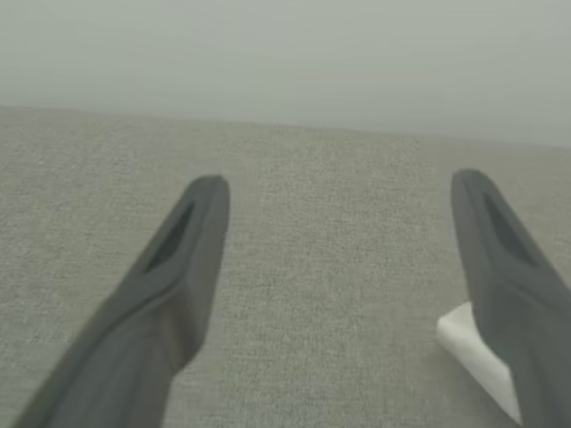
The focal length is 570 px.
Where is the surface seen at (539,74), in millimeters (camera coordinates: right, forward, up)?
(262, 546, 144)

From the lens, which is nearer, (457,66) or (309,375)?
(309,375)

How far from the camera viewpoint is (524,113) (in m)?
0.574

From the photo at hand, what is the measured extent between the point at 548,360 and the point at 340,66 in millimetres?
518

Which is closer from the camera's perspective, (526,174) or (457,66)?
(526,174)

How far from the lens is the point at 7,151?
38.1 cm

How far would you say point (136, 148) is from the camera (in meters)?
0.388

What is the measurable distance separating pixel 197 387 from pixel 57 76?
17.96 inches

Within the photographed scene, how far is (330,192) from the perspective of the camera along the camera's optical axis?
346 millimetres

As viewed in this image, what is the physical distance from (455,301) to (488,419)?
0.202ft

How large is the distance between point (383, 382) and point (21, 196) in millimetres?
227

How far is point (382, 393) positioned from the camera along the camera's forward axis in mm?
233

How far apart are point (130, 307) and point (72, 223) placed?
0.255m

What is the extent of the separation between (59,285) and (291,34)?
351 millimetres

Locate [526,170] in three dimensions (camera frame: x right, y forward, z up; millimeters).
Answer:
(169, 380, 30)

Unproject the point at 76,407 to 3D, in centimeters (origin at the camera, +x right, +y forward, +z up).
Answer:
(-2.2, 6.7, -2.1)

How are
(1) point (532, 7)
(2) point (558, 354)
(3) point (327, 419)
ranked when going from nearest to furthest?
1. (2) point (558, 354)
2. (3) point (327, 419)
3. (1) point (532, 7)

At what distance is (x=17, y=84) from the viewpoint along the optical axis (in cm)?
60.2

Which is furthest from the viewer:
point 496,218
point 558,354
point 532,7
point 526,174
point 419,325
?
point 532,7

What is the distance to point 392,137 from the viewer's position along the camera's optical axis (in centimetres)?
41.8

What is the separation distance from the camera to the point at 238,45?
1.815ft

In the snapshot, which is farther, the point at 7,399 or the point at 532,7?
the point at 532,7

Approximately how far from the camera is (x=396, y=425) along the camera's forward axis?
0.223 metres
